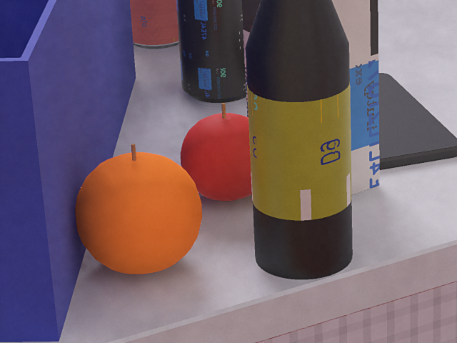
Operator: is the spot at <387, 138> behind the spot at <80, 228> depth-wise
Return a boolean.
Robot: True
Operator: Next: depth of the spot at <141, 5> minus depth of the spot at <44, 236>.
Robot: Relative to the camera, the spot at <141, 5> is deeper than the spot at <44, 236> by 42.7 cm.
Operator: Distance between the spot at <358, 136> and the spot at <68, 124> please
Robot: Straight-line distance, the spot at <358, 136> to the spot at <68, 124>: 20.1 cm.
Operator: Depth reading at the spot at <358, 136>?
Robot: The estimated depth of the spot at <358, 136> from the camera is 101.2 cm.
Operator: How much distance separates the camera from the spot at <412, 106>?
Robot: The image puts the spot at <412, 106> at a depth of 113.7 cm.
